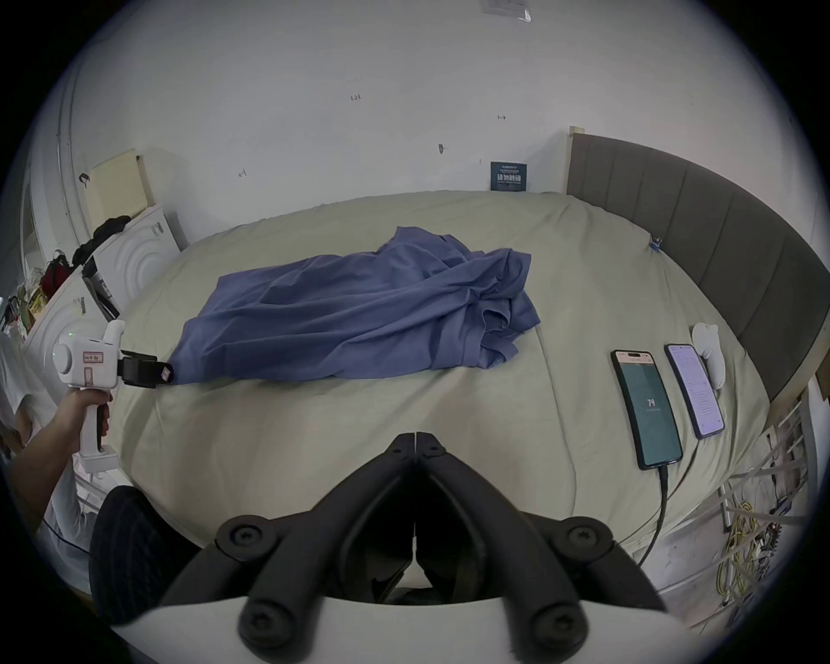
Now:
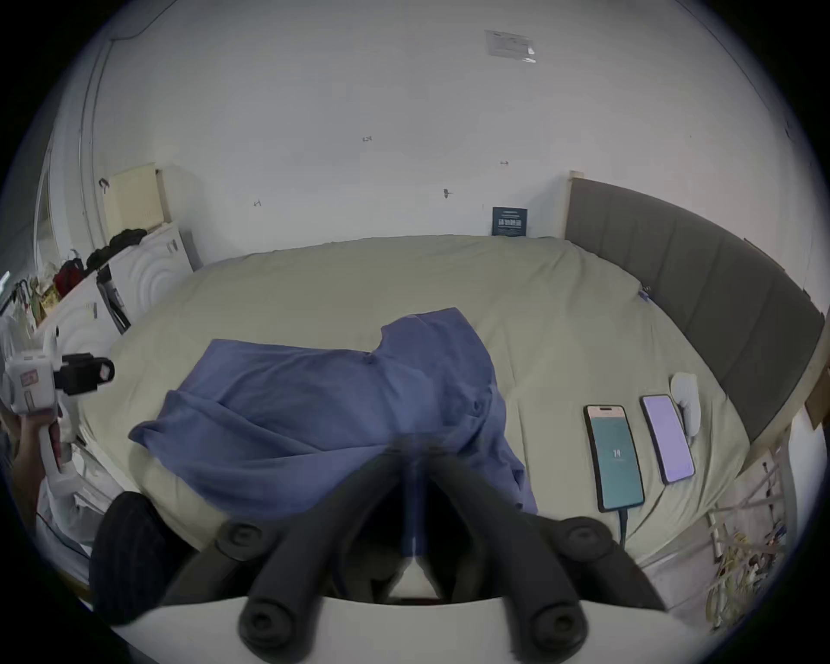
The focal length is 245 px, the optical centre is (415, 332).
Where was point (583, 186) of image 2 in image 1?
[585, 141]
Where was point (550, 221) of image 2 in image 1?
[552, 177]
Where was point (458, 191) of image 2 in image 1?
[453, 146]
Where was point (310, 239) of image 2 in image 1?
[299, 205]
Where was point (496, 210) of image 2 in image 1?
[494, 165]
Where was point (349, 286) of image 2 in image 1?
[343, 240]
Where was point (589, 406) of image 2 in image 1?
[617, 351]
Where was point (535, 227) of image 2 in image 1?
[535, 182]
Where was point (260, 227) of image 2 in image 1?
[246, 198]
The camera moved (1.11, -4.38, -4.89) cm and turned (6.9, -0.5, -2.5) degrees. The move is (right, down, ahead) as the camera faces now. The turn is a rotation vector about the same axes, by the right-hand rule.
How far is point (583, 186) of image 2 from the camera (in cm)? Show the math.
In image 1: (585, 141)
Lens distortion: too large to triangulate
Estimated depth ~ 76.0 cm
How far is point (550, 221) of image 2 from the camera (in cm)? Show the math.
In image 1: (552, 177)
Lens distortion: too large to triangulate
Estimated depth ~ 104.2 cm
